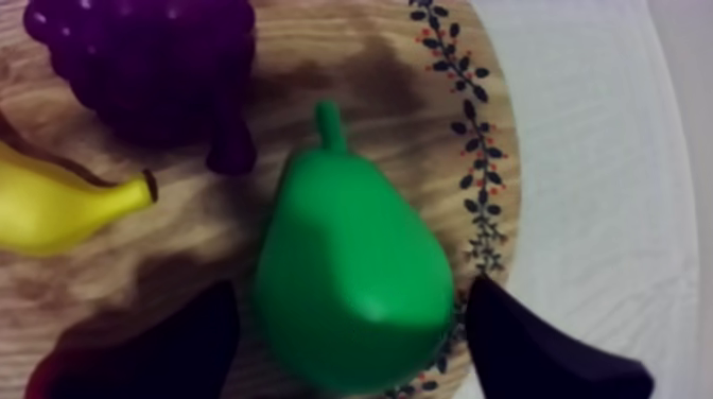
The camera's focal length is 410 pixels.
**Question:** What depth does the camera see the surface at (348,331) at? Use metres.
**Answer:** Approximately 0.102 m.

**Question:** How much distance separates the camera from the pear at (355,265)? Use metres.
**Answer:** Approximately 0.104 m.

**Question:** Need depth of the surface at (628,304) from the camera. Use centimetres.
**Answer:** Approximately 23.2 cm.

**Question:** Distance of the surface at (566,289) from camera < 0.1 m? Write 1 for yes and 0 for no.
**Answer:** 0

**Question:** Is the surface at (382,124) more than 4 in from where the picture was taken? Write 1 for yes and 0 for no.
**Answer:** 1

